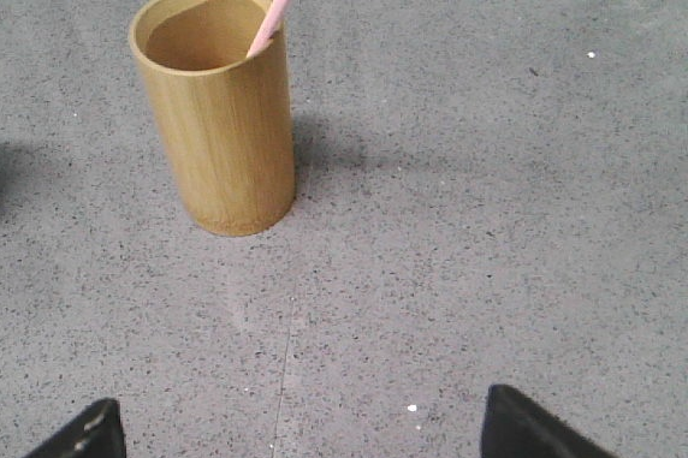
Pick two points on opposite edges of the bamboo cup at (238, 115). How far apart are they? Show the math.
True size ≈ 7.5 cm
Edge pixels: (156, 120), (290, 113)
Size in the image = √((290 - 156)² + (120 - 113)²) = 134 px
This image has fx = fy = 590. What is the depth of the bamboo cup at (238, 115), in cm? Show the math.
Depth = focal length · true size / size in the image = 590 · 7.5 / 134 = 33.0 cm
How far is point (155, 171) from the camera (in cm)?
43.1
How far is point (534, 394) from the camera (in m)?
0.32
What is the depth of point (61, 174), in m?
0.43
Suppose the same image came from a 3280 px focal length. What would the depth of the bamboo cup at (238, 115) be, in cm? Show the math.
Depth = focal length · true size / size in the image = 3280 · 7.5 / 134 = 183.6 cm
